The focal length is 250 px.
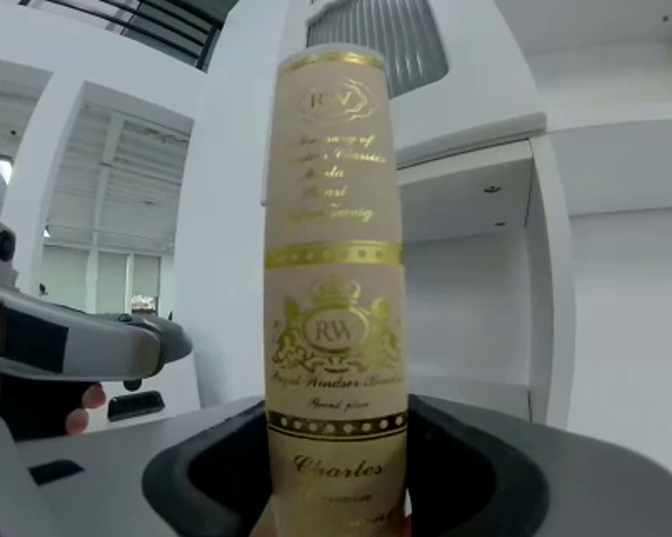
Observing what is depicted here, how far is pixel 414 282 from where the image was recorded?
1.411ft

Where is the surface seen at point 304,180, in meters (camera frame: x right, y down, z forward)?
(-0.009, -0.026, 0.072)

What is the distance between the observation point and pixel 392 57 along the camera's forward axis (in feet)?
0.660

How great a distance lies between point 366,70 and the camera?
0.080m

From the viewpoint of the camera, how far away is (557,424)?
0.111 metres

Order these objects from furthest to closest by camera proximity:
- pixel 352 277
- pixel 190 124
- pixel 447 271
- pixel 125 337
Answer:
pixel 190 124 > pixel 447 271 > pixel 125 337 > pixel 352 277

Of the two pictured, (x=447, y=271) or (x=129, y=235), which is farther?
(x=129, y=235)

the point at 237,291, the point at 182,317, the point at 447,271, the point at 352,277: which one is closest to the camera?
the point at 352,277

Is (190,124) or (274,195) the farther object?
(190,124)

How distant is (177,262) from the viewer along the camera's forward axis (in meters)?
1.337

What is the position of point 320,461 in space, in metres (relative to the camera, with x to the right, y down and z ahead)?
(-0.005, 0.055, 0.061)

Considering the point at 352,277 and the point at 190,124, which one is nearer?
the point at 352,277

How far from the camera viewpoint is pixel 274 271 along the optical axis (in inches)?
2.90

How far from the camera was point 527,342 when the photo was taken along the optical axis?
0.985 feet

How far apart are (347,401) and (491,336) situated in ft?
1.207

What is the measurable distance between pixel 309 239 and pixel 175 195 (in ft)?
12.423

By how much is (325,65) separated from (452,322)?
0.394 metres

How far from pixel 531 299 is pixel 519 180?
214 mm

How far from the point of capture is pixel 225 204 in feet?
3.236

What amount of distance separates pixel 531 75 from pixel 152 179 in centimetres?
343.7

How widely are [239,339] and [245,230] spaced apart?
0.374m

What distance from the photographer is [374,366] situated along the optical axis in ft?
0.213

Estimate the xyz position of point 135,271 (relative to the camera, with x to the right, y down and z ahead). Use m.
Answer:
(-4.480, 0.041, 4.841)
